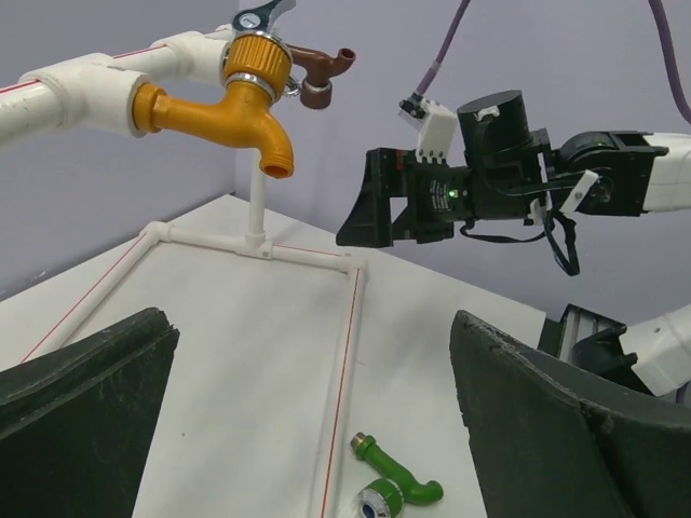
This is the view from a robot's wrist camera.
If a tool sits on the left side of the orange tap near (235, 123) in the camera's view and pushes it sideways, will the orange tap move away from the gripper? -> No.
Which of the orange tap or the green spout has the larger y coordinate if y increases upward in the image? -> The orange tap.
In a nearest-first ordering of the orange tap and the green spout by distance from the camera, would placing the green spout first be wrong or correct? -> Wrong.
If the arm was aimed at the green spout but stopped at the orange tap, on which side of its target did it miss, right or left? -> Left.
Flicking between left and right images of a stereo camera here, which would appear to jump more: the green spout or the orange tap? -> The orange tap.
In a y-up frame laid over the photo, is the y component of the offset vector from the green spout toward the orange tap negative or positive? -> Positive.
